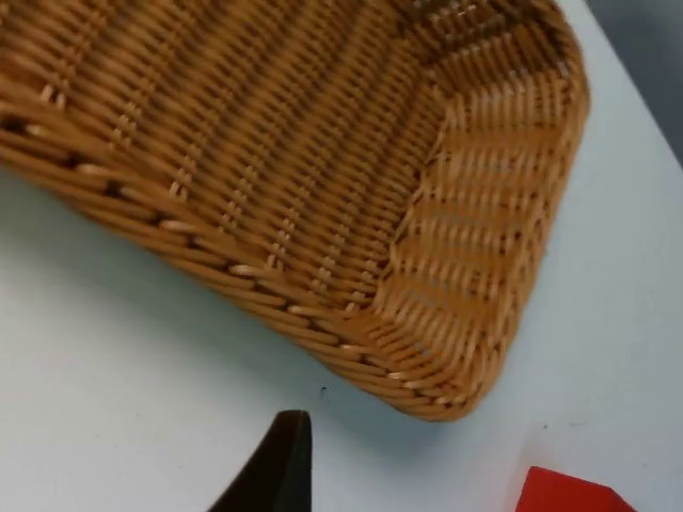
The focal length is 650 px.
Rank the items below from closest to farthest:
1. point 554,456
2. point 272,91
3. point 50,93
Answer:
point 50,93
point 272,91
point 554,456

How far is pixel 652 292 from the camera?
19.83 inches

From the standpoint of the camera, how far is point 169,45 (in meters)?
0.240

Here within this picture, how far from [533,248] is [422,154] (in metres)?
0.076

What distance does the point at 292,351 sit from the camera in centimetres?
28.1

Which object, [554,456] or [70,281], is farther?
[554,456]

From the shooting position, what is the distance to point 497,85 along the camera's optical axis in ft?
1.052

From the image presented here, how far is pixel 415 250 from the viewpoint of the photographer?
30.2 cm

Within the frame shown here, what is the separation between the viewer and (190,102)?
245 millimetres

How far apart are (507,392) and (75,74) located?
0.925ft

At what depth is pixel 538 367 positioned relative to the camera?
404 millimetres

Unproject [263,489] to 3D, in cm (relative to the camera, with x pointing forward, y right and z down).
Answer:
(8.3, -1.0, 2.8)

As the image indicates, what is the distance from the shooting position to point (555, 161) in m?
0.293

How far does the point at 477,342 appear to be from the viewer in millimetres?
264

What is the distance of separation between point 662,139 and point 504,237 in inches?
11.83

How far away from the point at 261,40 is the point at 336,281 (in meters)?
0.105

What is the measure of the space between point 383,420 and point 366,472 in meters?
0.025

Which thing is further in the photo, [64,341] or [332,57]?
[332,57]

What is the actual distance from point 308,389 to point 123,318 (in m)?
0.090

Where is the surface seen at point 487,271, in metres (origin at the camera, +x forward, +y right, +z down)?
(0.279, 0.061, 0.002)

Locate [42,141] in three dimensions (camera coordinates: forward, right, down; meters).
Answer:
(0.158, -0.073, -0.030)

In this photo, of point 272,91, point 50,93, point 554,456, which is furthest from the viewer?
point 554,456

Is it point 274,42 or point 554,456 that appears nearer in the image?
point 274,42
